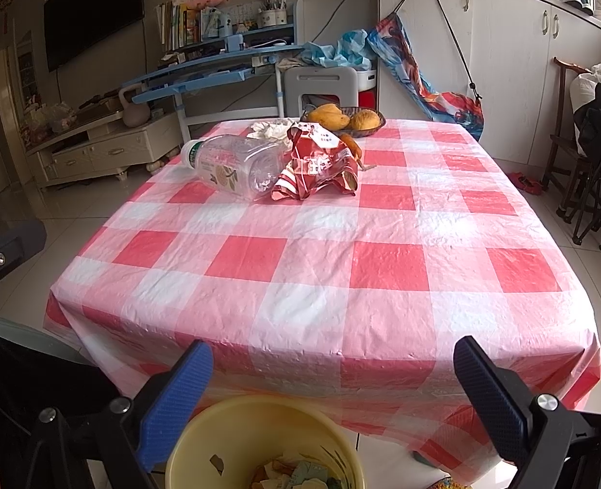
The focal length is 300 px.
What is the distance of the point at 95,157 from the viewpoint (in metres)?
1.537

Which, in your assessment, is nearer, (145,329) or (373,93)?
(145,329)

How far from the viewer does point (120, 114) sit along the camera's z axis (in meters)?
1.352

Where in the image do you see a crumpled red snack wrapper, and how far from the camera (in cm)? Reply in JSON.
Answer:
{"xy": [319, 168], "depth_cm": 33.0}

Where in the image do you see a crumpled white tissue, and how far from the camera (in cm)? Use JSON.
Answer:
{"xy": [270, 130], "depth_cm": 41.5}

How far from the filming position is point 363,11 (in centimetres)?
110.3

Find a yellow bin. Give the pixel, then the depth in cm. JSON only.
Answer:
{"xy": [197, 448], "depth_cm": 28.6}

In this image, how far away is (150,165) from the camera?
150.3 cm

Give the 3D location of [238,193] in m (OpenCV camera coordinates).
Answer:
(-0.065, -0.053, 0.305)

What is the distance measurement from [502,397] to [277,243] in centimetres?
20.9

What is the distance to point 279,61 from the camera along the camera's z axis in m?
1.150

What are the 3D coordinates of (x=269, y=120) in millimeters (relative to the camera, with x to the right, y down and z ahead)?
(-66, -247, 563)

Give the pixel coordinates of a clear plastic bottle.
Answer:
(231, 165)

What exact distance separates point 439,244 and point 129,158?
175.7 cm

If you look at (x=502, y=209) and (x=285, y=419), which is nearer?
(x=502, y=209)

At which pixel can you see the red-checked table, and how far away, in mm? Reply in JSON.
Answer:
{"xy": [333, 249], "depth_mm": 238}

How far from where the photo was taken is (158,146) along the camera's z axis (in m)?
1.471

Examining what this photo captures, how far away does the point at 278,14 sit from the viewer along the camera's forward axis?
43.81 inches

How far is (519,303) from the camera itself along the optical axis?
0.544 ft

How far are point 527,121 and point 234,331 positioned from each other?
1.510 meters

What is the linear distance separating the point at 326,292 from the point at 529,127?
4.780 feet

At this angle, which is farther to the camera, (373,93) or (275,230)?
(373,93)
